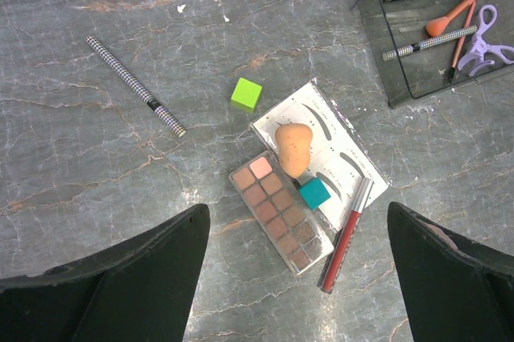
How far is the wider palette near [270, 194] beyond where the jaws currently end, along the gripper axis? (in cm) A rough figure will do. approximately 11 centimeters
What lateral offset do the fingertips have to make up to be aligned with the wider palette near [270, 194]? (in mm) 30 millimeters to the left
